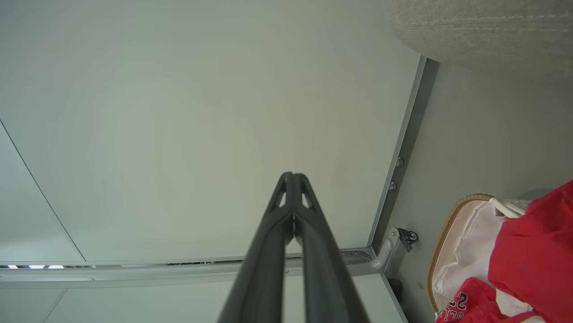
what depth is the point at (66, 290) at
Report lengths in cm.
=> 73.6
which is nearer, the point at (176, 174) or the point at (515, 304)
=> point at (515, 304)
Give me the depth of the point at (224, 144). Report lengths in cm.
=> 66.1
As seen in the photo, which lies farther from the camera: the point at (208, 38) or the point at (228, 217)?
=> point at (228, 217)
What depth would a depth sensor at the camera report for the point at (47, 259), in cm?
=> 81.2
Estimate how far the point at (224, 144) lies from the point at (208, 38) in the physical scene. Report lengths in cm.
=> 28.2
